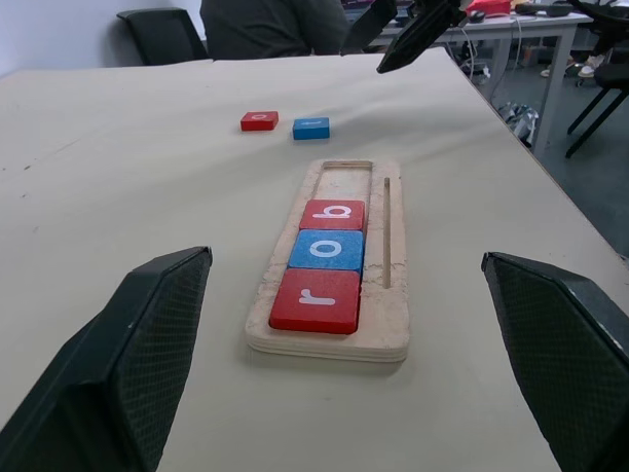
Point column 550, row 311 is how far from point column 309, row 244?
Options: 11.3 cm | 23.7 cm
-> 11.3 cm
Point column 598, row 251 is how far from point column 366, row 310?
Options: 11.8 cm | 24.0 cm | 5.8 cm
-> 11.8 cm
Point column 192, row 419 is how far from point column 223, row 131?
Options: 29.4 cm | 57.8 cm
-> 29.4 cm
I'd like the distance from the camera to point column 607, row 337.
Options: 6.1 cm | 8.8 cm
-> 6.1 cm
